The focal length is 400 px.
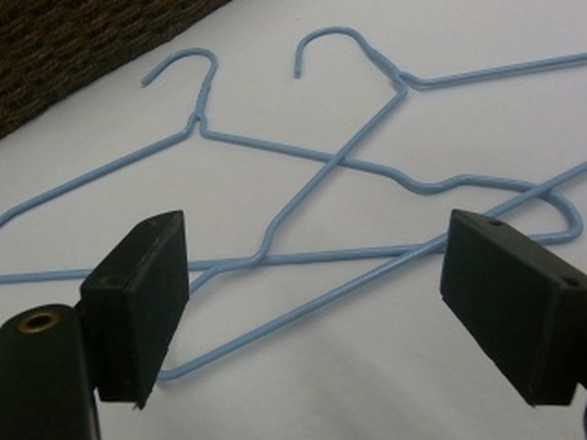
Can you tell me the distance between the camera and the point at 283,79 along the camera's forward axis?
0.932 ft

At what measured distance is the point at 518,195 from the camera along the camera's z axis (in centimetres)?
20.3

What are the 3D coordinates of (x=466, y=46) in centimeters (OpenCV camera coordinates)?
(11.6, -11.7, 27.1)

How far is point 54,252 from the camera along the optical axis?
23.0 centimetres

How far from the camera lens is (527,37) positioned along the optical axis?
26.7 cm

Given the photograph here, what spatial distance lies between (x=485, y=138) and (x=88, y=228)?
23.6 cm

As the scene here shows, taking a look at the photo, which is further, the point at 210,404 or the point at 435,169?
the point at 435,169

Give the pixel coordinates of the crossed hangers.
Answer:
(331, 165)

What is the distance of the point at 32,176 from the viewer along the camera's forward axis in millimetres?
269

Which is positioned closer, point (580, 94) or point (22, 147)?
point (580, 94)

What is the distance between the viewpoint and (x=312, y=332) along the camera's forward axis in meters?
0.180

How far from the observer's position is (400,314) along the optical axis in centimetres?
17.9

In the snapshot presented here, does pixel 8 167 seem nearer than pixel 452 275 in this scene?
No

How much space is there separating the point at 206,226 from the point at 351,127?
0.107 metres

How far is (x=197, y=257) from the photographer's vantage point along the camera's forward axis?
212 mm

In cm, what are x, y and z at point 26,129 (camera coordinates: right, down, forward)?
(-20.8, -7.1, 30.0)

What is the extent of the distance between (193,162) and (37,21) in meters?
0.157

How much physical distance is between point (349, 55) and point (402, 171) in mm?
113
